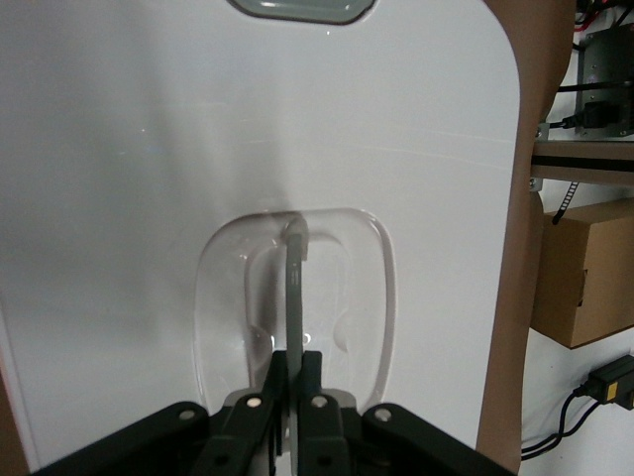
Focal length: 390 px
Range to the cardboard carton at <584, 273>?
46.1 centimeters
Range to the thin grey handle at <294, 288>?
15.8 centimeters
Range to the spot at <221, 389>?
18.8 centimeters
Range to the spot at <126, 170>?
15.6 centimeters
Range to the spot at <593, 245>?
45.3 centimeters
